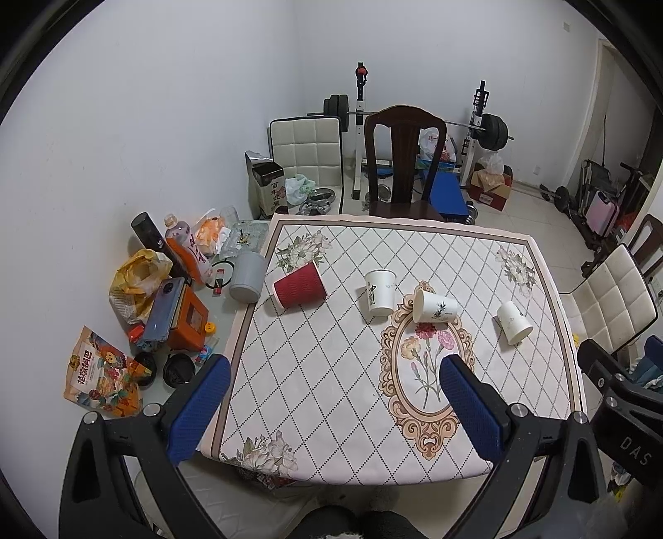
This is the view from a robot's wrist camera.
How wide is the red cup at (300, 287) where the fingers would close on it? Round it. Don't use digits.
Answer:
Seven centimetres
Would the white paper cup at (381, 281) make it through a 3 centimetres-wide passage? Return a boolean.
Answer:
False
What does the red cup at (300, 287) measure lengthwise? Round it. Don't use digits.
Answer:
Twelve centimetres
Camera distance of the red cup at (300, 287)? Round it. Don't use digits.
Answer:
Fifty-six centimetres
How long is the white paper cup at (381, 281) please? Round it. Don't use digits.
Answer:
Eleven centimetres
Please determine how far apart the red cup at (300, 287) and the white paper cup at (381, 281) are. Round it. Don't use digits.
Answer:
Eighteen centimetres
